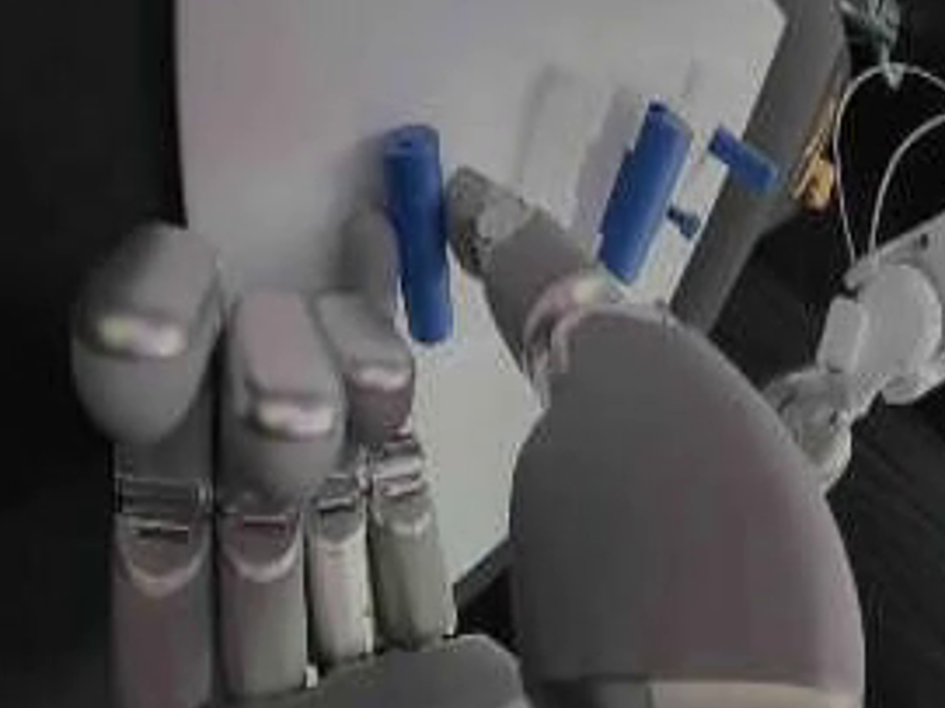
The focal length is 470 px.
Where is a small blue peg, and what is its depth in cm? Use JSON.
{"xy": [413, 228], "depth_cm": 12.8}
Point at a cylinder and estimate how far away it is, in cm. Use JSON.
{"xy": [650, 179], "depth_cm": 16.5}
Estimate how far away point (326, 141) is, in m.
0.102
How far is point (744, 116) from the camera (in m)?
0.293
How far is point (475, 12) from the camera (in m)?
0.109
